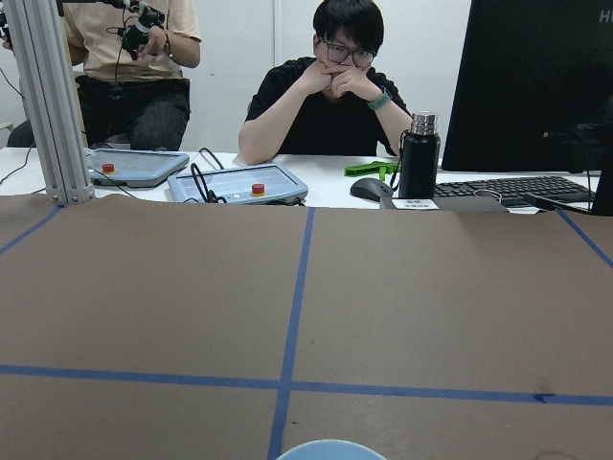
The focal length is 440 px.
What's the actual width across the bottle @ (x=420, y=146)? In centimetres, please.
Around 7.1 centimetres across.
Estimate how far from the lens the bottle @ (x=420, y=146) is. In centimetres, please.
About 84.2 centimetres from the camera.
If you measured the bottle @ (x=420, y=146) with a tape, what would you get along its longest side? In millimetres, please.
Around 167 millimetres, longest side.
